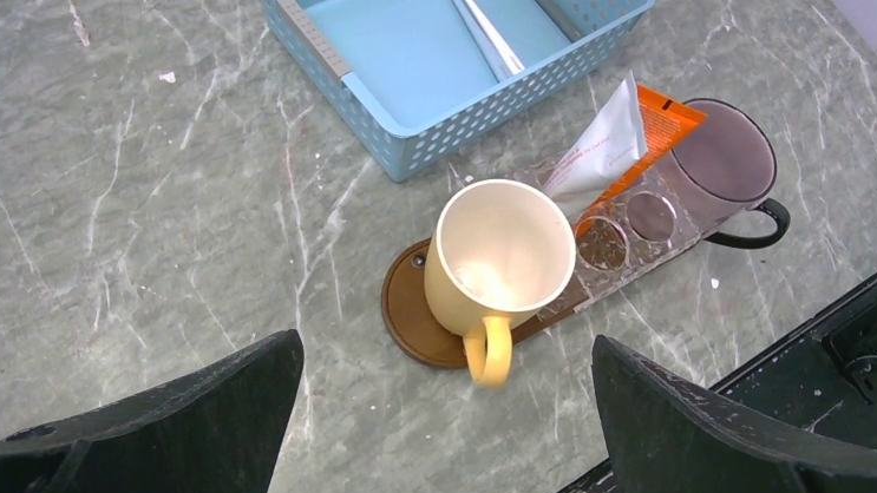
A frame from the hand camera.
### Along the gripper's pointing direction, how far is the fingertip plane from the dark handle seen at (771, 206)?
about 19.8 centimeters

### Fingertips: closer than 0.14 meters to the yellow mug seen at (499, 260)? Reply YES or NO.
NO

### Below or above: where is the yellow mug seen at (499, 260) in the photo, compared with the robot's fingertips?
above

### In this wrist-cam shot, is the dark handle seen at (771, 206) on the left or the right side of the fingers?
right

